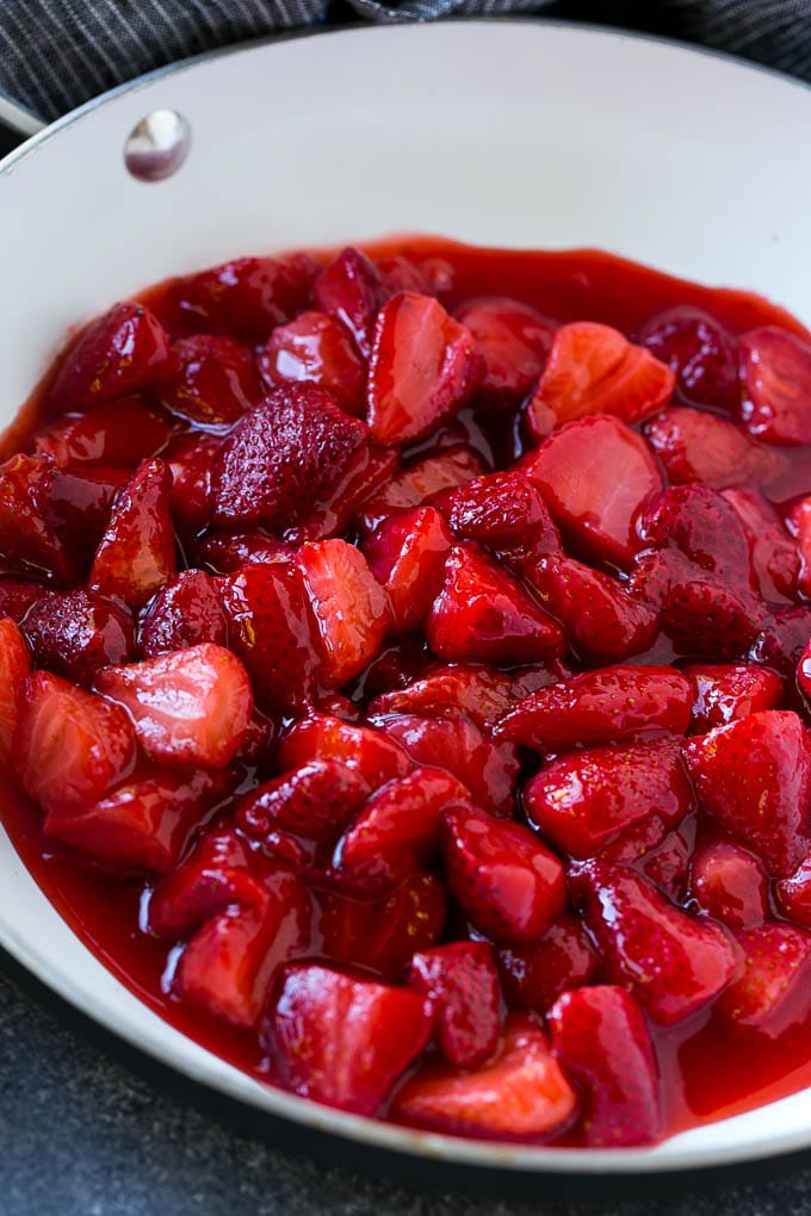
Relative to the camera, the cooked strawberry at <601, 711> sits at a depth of 36.6 cm.
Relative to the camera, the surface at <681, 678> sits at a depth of 37.3 cm.
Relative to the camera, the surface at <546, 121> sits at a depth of 45.5 cm.
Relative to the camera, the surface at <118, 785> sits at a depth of 35.1 cm.
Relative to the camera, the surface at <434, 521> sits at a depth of 38.5 cm.
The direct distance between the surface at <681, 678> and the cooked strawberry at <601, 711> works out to 1.7 cm.
